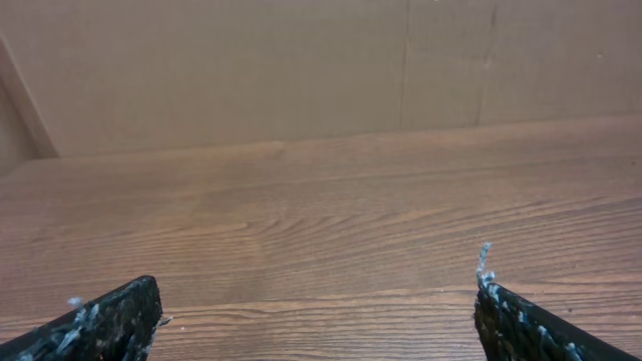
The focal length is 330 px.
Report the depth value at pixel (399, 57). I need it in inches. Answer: 21.8 inches.
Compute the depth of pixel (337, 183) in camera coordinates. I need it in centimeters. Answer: 47.2 centimeters.
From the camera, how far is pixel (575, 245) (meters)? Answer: 0.330 meters.
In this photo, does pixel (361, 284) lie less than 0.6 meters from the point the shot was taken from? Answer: Yes.
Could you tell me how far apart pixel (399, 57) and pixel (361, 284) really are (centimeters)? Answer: 40.6 centimeters.
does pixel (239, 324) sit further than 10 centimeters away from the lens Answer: Yes.
